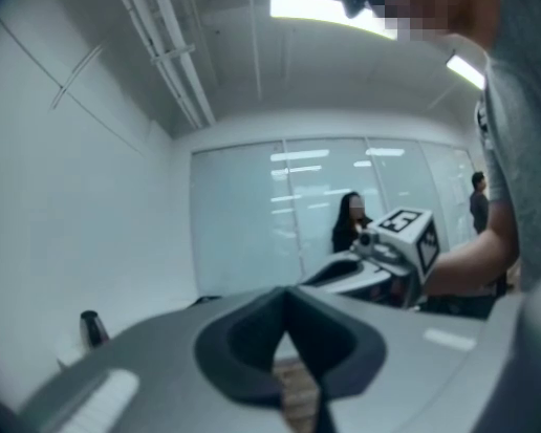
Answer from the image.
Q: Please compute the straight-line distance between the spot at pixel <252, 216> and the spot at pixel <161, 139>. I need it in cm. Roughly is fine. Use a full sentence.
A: distance from the spot at pixel <252, 216> to the spot at pixel <161, 139> is roughly 135 cm
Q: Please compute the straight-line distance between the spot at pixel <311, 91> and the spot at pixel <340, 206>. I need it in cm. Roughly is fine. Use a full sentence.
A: distance from the spot at pixel <311, 91> to the spot at pixel <340, 206> is roughly 173 cm
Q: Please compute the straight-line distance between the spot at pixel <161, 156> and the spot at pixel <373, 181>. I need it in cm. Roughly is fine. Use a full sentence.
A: distance from the spot at pixel <161, 156> to the spot at pixel <373, 181> is roughly 244 cm
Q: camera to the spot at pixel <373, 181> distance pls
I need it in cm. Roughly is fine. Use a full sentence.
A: The range from the camera to the spot at pixel <373, 181> is 163 cm.
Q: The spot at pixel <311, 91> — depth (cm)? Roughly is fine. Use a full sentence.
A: In camera coordinates, the spot at pixel <311, 91> has a depth of 183 cm.
